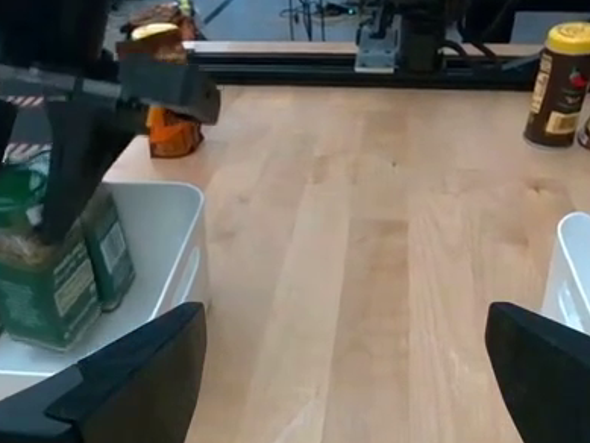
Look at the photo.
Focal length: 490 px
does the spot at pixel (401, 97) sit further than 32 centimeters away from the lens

yes

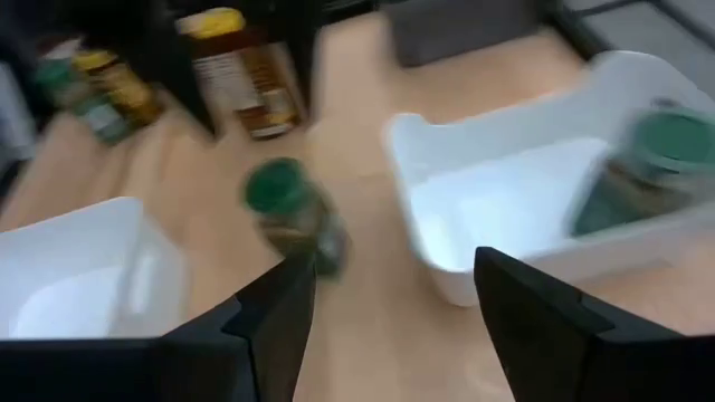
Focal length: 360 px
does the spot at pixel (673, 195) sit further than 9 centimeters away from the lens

yes

